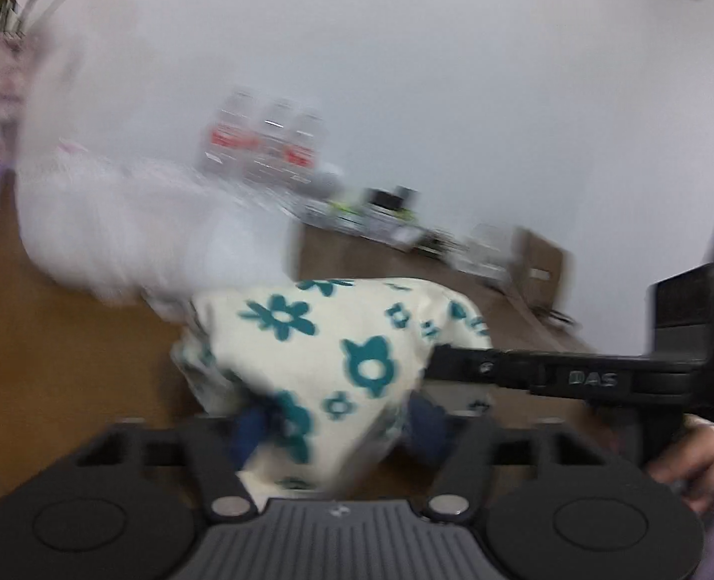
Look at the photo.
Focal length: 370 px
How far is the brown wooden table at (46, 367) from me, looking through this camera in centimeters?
17.6

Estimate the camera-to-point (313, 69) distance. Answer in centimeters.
64.8

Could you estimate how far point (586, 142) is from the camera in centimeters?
104.5

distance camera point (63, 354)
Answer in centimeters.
19.2

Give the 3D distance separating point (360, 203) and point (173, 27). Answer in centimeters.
56.4

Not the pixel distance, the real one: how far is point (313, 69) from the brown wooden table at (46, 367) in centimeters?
68.8

